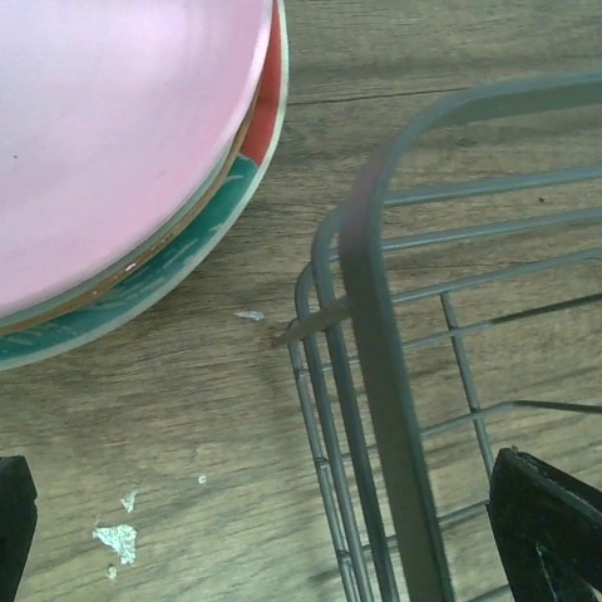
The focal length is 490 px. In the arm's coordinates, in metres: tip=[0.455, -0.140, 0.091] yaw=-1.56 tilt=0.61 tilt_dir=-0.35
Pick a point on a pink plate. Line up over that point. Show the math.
Pink plate: pixel (42, 151)
Going straight down, the gripper lands at: (208, 434)
Error right in the image ≈ -0.052 m
Error up in the image ≈ 0.084 m
Image right, in the arm's axes = (cos(yaw), sin(yaw)) = (cos(-1.56), sin(-1.56)) = (0.011, -1.000)
Image up, in the arm's axes = (-sin(yaw), cos(yaw)) = (1.000, 0.011)
Move = error right · image right + error up · image up = -0.052 · (0.011, -1.000) + 0.084 · (1.000, 0.011) = (0.083, 0.053) m
New position = tip + move = (0.455, -0.140) + (0.083, 0.053) = (0.538, -0.087) m
Distance to move = √(0.083² + 0.053²) = 0.098 m
Lined up before moving (within 0.02 m)? 0.098 ≥ 0.02, so no
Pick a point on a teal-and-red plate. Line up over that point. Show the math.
Teal-and-red plate: pixel (217, 226)
Going straight down, the gripper lands at: (208, 434)
Error right in the image ≈ -0.001 m
Error up in the image ≈ 0.065 m
Image right, in the arm's axes = (cos(yaw), sin(yaw)) = (cos(-1.56), sin(-1.56)) = (0.011, -1.000)
Image up, in the arm's axes = (-sin(yaw), cos(yaw)) = (1.000, 0.011)
Move = error right · image right + error up · image up = -0.001 · (0.011, -1.000) + 0.065 · (1.000, 0.011) = (0.065, 0.002) m
New position = tip + move = (0.455, -0.140) + (0.065, 0.002) = (0.520, -0.138) m
Distance to move = √(0.065² + 0.002²) = 0.065 m
Lined up before moving (within 0.02 m)? 0.065 ≥ 0.02, so no
